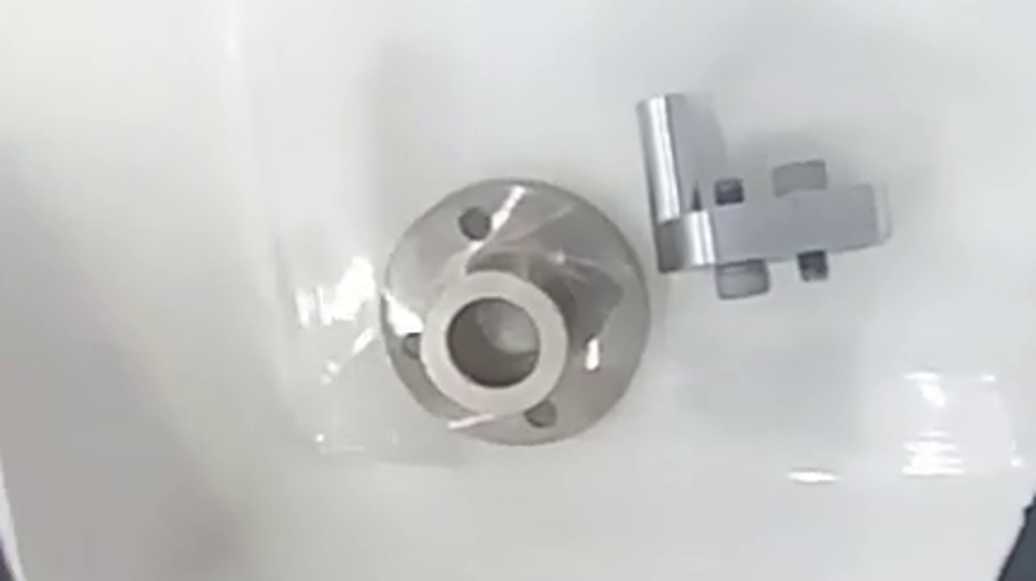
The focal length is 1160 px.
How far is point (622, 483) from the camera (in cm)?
24.6
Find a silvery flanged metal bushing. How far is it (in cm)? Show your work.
Pixel: (519, 304)
Edges: (381, 312), (646, 312)
Span in the image = 646 - 381 = 265 px
True span ≈ 5.3 cm
Distance = focal length * true span / span in the image = 1160 * 5.3 / 265 = 23.2 cm
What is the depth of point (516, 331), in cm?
22.9
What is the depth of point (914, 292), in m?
0.219
